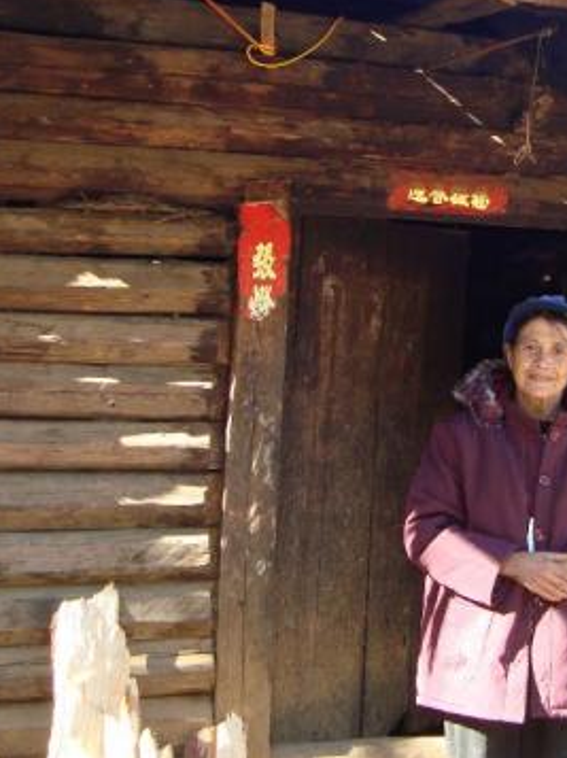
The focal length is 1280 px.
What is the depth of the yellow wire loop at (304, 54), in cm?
453.5
